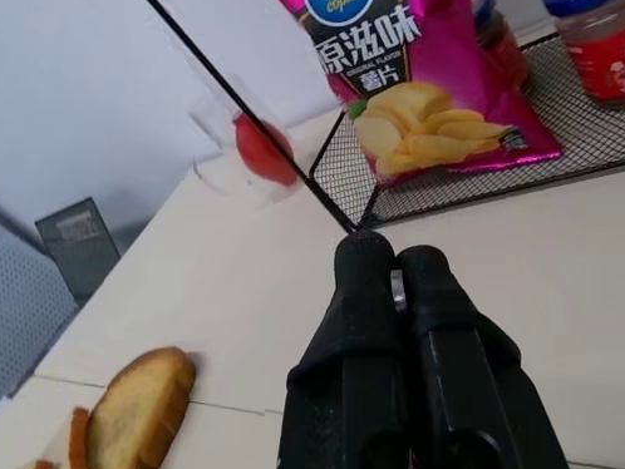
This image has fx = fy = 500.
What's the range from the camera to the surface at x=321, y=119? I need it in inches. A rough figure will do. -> 24
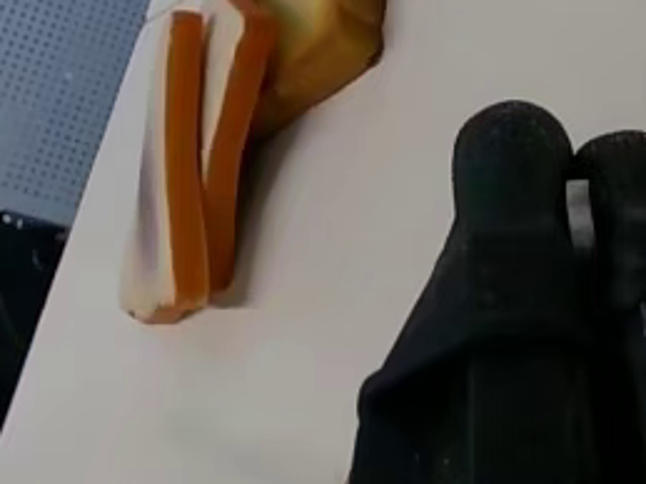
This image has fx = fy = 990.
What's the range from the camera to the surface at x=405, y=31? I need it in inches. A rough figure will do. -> 12
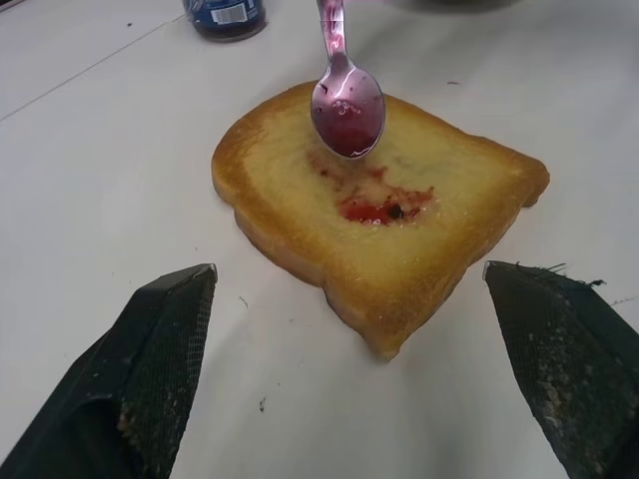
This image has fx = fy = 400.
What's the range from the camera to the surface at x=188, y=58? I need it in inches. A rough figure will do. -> 11
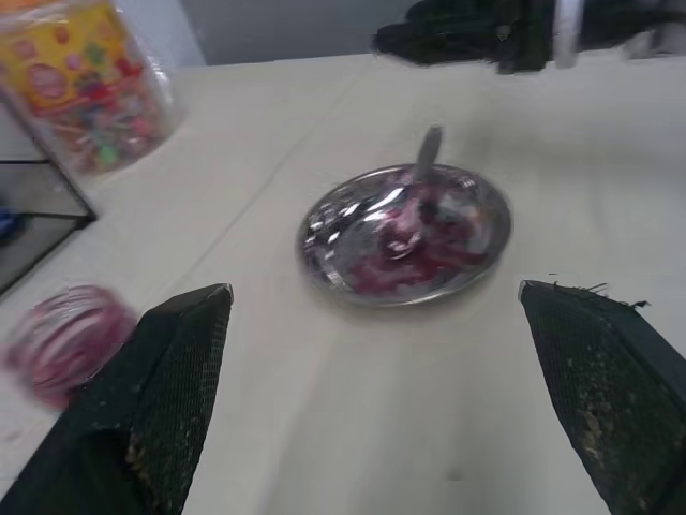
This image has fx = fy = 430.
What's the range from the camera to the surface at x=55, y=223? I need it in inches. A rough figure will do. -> 17
